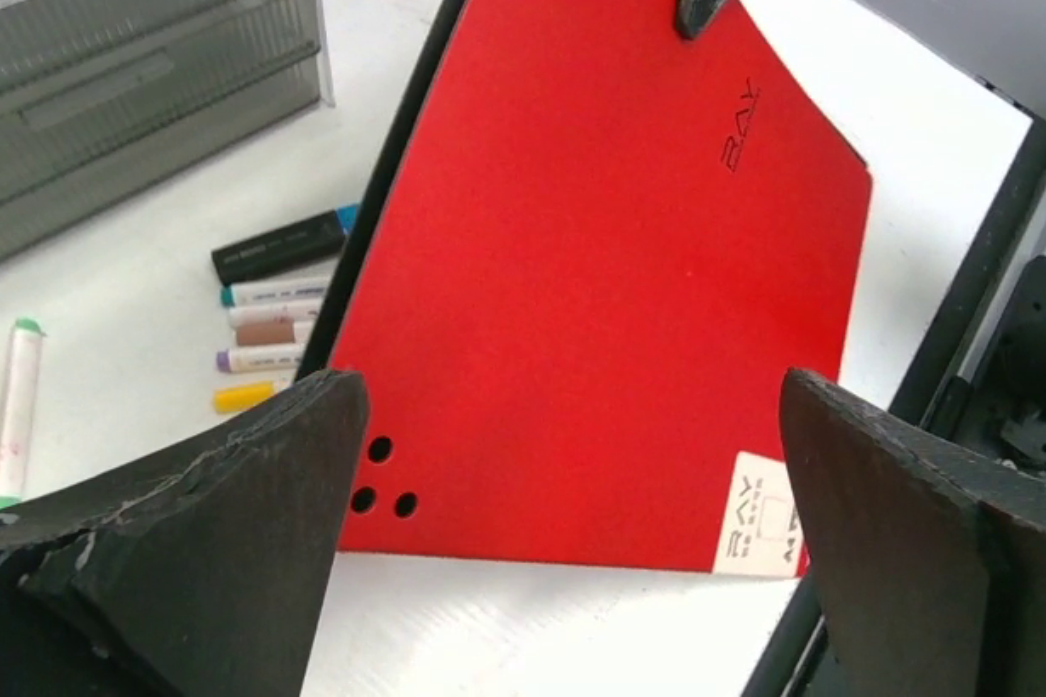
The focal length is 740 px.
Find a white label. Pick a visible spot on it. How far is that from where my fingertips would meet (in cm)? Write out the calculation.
Where the fingertips would meet: at (568, 389), depth ≈ 14.9 cm
White label: at (759, 544), depth ≈ 37.5 cm
Forward = object depth - fingertip depth = 37.5 - 14.9 = 22.6 cm
Right of the fingertips ≈ 9.5 cm
Down from the fingertips ≈ 10.8 cm
Total distance = sqrt(forward^2 + right^2 + down^2) = sqrt(22.6^2 + 9.5^2 + 10.8^2) = 26.8 cm
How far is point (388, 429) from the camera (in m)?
0.20
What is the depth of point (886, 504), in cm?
9.7
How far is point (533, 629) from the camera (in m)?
0.37
